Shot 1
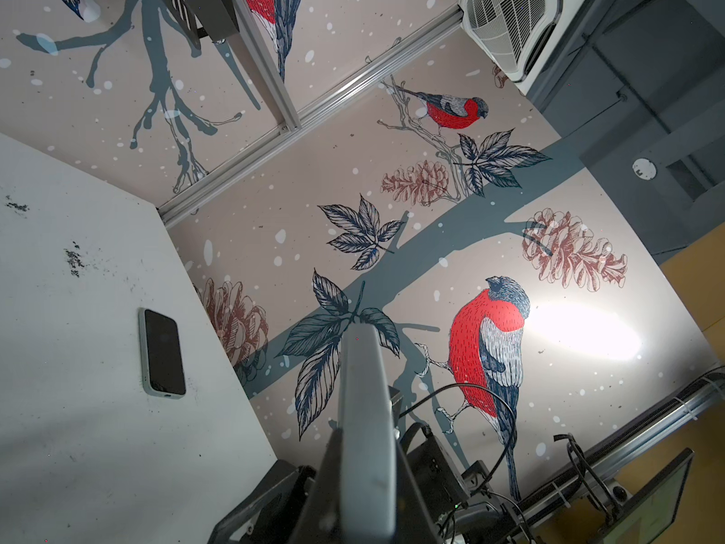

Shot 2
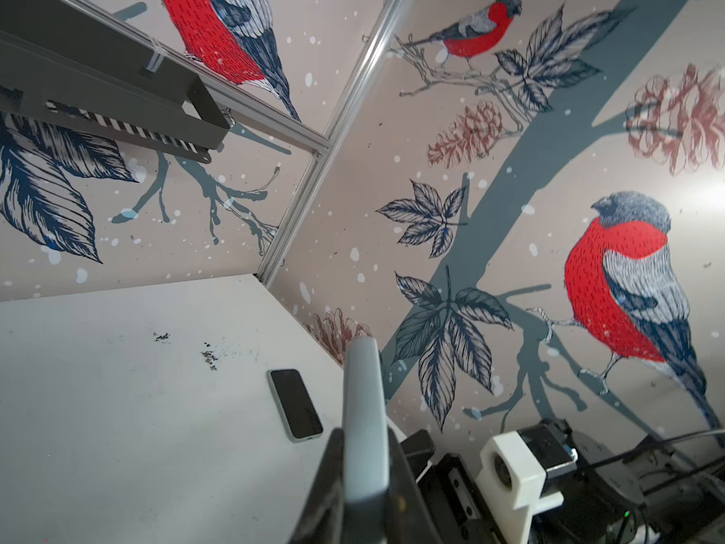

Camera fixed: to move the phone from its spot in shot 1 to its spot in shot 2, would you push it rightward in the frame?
yes
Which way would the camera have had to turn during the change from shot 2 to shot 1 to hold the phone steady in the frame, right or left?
left
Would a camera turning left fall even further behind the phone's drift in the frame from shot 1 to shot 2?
yes
